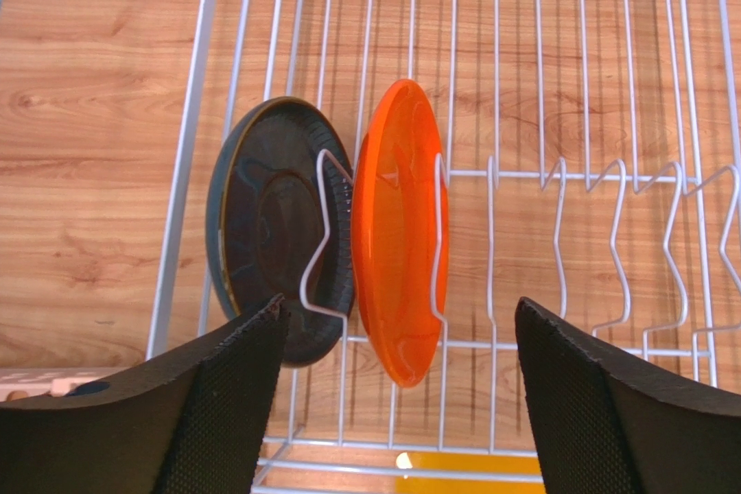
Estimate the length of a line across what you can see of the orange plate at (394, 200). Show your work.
Real span ≈ 12.7 cm
Edges: (395, 381), (397, 81)
Span in pixels = √((397 - 395)² + (381 - 81)²) = 300 px
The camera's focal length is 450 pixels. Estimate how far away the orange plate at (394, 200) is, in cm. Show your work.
Depth = focal length · real span / span in pixels = 450 · 12.7 / 300 = 19.1 cm
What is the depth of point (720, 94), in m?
0.324
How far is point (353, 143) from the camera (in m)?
0.322
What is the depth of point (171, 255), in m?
0.192
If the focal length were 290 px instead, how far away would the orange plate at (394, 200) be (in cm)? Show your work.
Depth = focal length · real span / span in pixels = 290 · 12.7 / 300 = 12.3 cm
